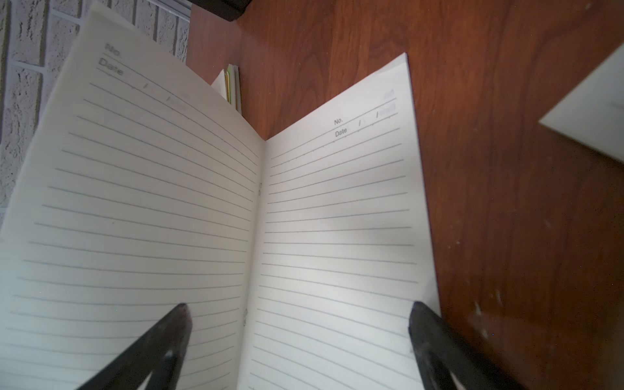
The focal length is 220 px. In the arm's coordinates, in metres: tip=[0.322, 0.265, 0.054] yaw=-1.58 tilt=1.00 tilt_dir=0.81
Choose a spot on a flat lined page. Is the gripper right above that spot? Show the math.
Flat lined page: pixel (338, 219)
Going straight down, the gripper lands at: (359, 296)
Gap right in the image ≈ -0.014 m
Gap up in the image ≈ 0.040 m
Image right, in the arm's axes = (cos(yaw), sin(yaw)) = (cos(-1.58), sin(-1.58)) = (-0.009, -1.000)
Image up, in the arm's axes = (-sin(yaw), cos(yaw)) = (1.000, -0.009)
Move = gap right × image right + gap up × image up = -0.014 × (-0.009, -1.000) + 0.040 × (1.000, -0.009) = (0.040, 0.014) m
Goal = tip + move = (0.322, 0.265) + (0.040, 0.014) = (0.362, 0.279) m
Length of the move = √(0.040² + 0.014²) = 0.042 m
Lined up (within 0.02 m)? 0.042 ≥ 0.02, so no
